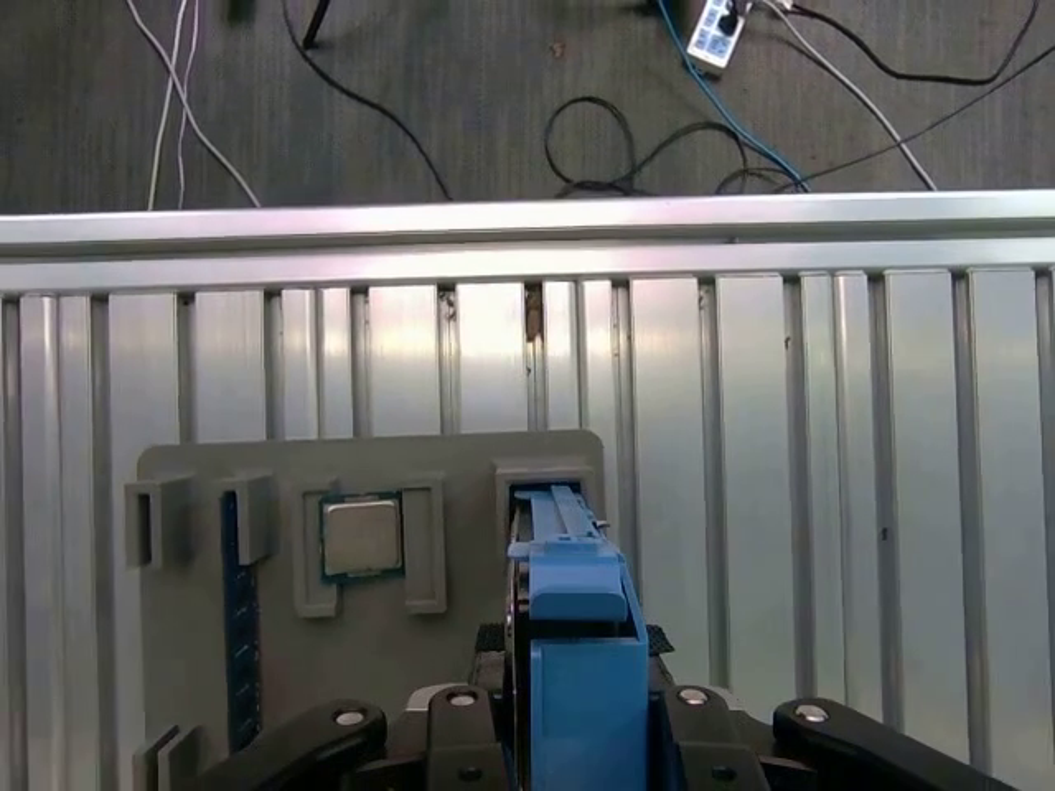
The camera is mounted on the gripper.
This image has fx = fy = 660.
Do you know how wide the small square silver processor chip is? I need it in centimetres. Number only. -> 3.2
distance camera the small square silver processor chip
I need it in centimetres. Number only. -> 28.0
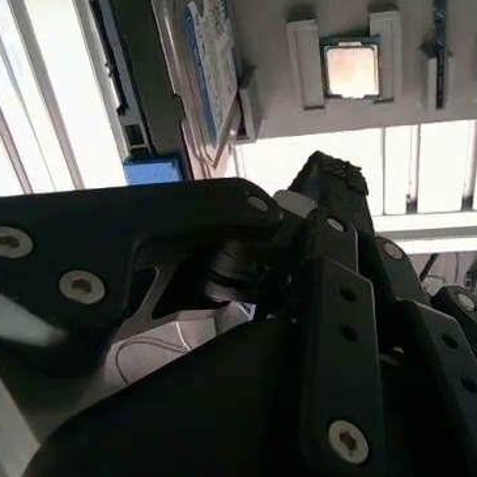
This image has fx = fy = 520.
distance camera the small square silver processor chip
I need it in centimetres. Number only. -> 31.0
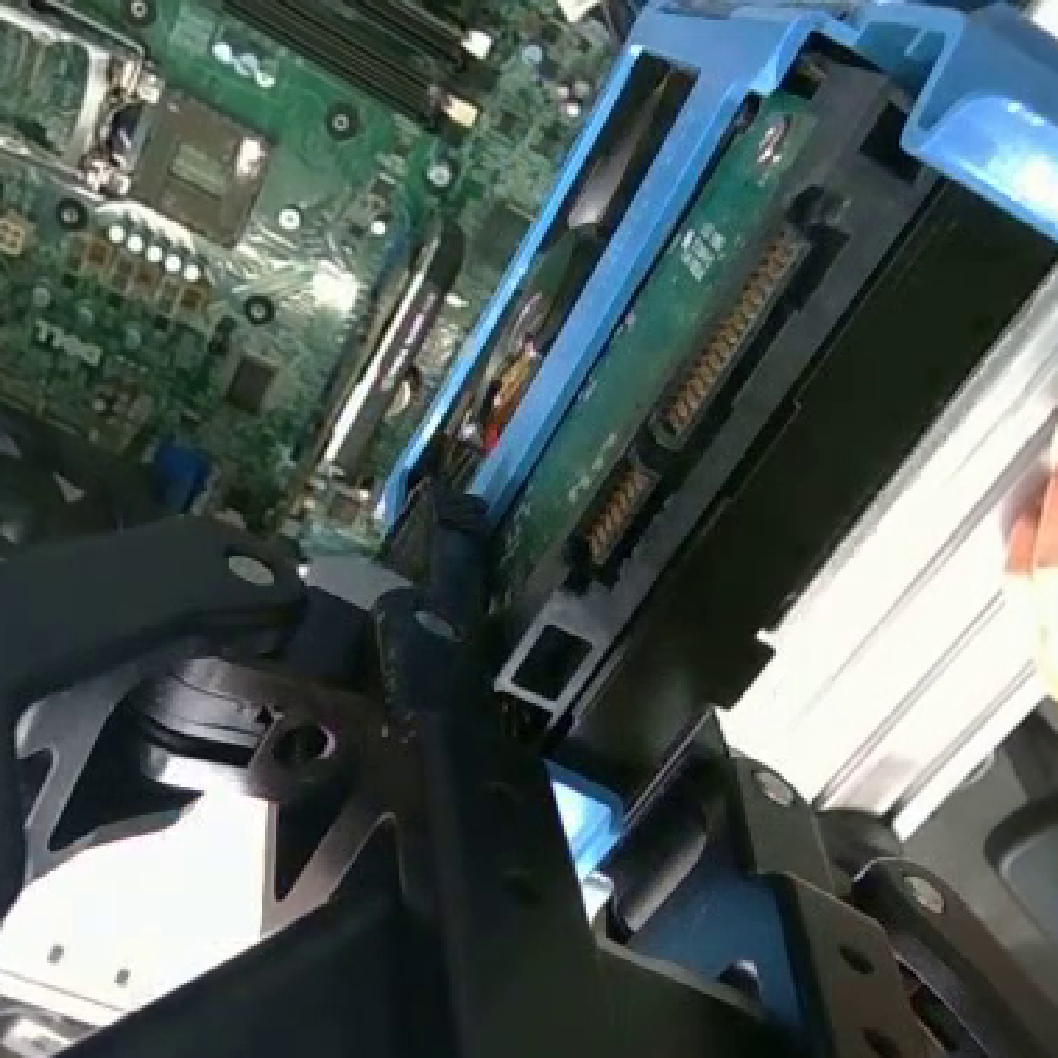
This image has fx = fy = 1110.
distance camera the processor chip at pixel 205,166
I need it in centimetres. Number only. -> 39.4
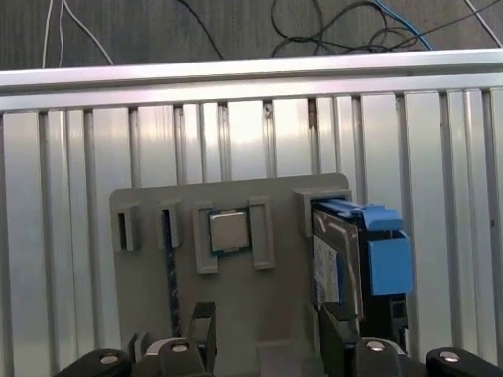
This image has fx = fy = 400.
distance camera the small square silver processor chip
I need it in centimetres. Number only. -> 33.1
